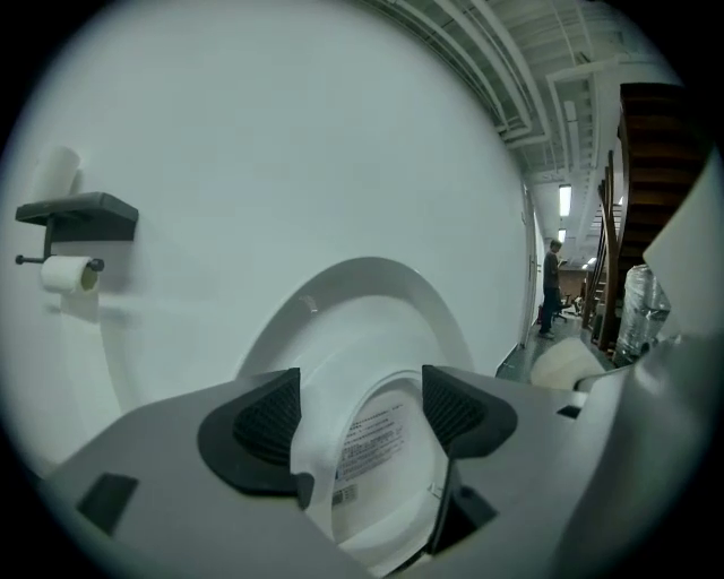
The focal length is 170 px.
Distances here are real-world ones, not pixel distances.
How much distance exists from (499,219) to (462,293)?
0.600 metres

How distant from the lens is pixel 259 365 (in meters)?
0.104

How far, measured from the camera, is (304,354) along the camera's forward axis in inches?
5.59

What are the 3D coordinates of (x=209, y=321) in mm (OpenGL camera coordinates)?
(-218, -46, -191)

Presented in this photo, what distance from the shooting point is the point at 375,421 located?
0.564 ft

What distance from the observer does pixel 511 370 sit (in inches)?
44.61

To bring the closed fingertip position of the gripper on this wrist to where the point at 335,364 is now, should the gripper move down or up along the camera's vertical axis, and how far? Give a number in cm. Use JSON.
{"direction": "down", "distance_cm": 2.1}

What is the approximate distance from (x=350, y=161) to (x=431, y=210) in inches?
9.96

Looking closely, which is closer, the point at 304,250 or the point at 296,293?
the point at 296,293

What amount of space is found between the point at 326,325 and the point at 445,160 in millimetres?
616

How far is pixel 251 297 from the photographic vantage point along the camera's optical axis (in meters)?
0.223

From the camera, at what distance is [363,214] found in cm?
31.1

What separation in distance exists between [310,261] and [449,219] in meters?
0.437

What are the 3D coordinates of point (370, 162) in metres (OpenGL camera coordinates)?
(0.013, 0.264, -0.306)

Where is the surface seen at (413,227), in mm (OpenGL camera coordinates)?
(119, 148, -388)

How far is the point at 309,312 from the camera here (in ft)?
0.472

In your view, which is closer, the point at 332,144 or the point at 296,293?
the point at 296,293

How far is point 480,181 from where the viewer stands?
59.5 cm

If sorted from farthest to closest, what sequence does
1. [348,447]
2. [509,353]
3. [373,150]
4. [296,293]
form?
[509,353]
[373,150]
[348,447]
[296,293]

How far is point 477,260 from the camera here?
596 mm

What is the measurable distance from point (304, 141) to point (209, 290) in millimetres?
285

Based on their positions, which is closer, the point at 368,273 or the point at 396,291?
the point at 368,273

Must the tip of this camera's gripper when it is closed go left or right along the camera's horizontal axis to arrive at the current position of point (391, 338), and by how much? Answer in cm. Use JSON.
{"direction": "right", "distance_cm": 2.6}

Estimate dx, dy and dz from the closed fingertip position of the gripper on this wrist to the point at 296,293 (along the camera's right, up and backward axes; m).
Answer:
(-0.053, 0.051, 0.000)

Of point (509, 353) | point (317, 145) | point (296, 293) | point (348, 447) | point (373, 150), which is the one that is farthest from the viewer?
point (509, 353)

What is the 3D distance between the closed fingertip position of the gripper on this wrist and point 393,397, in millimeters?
119

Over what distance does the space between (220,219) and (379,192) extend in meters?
0.291
